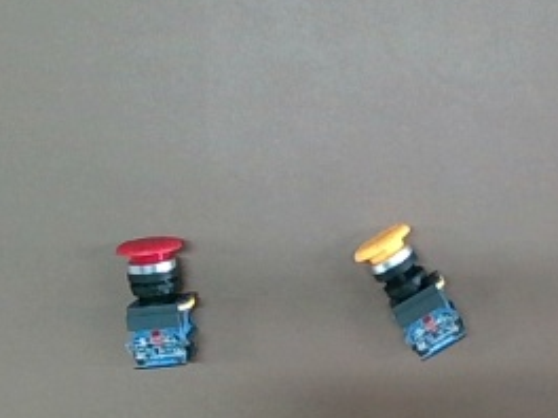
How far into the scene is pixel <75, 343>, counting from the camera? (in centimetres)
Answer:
From where the picture was taken, pixel <75, 343> is about 55.3 cm away.
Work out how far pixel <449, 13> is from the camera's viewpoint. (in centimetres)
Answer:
From the look of it, pixel <449, 13> is 50.3 cm from the camera.
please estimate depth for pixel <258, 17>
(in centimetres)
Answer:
Pixel <258, 17> sits 51.9 cm from the camera.
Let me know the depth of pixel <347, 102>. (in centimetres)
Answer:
Pixel <347, 102> appears at a camera distance of 51.6 cm.
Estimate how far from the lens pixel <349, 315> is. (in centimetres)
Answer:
Looking through the camera, pixel <349, 315> is about 52.7 cm away.
